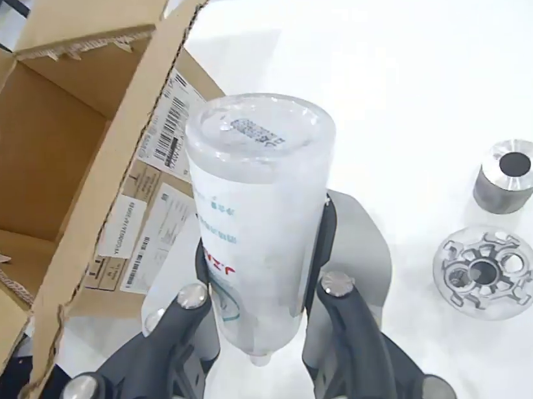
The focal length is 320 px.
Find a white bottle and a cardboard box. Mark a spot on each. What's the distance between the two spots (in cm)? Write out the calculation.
White bottle: pixel (257, 151), depth: about 7.3 cm
Cardboard box: pixel (21, 146), depth: about 43.2 cm
Offset in the image plane: about 35.5 cm
Depth offset = 43.2 - 7.3 = 35.9 cm
Straight-line distance = sqrt(offset in the image plane^2 + depth offset^2) = sqrt(35.5^2 + 35.9^2) = 50.5 cm
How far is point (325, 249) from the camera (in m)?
0.10
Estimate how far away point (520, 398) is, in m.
0.20
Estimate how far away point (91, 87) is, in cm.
42.3
